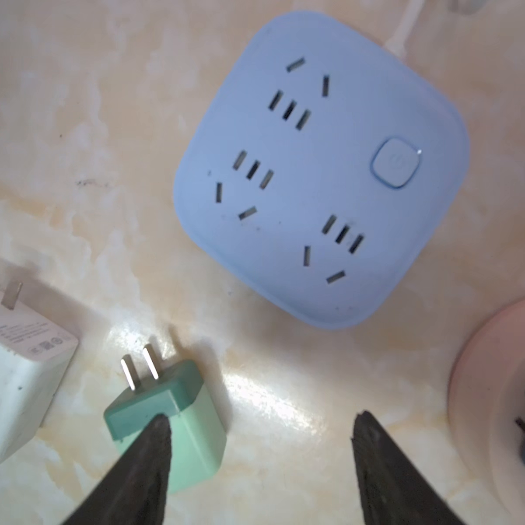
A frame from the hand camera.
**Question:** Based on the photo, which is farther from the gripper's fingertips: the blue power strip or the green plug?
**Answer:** The blue power strip

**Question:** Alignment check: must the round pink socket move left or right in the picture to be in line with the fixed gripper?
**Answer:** Left

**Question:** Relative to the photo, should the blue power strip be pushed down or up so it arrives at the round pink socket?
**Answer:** Down

